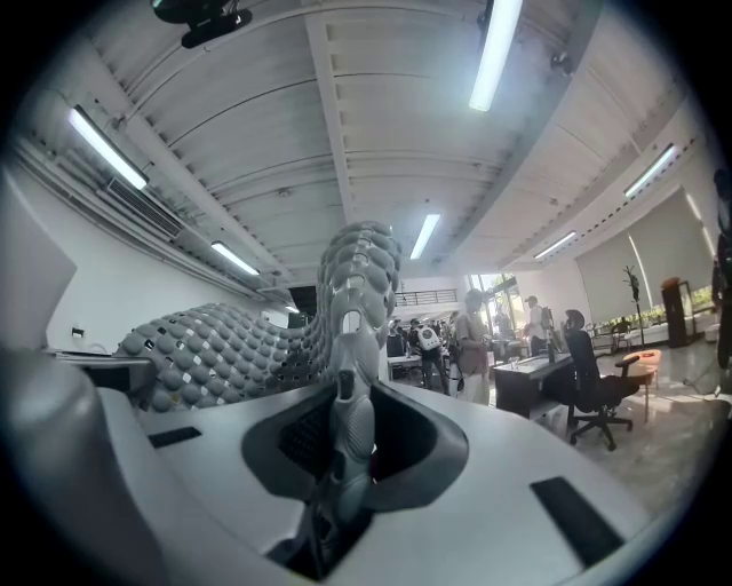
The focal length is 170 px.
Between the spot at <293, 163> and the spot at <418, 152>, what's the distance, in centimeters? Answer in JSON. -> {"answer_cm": 125}
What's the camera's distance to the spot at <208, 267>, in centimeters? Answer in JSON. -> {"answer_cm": 252}
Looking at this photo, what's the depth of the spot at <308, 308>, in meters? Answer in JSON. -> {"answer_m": 3.89}
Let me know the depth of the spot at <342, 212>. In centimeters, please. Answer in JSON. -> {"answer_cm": 216}
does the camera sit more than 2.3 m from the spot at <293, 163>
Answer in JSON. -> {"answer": false}
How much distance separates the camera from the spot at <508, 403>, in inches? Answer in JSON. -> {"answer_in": 45}
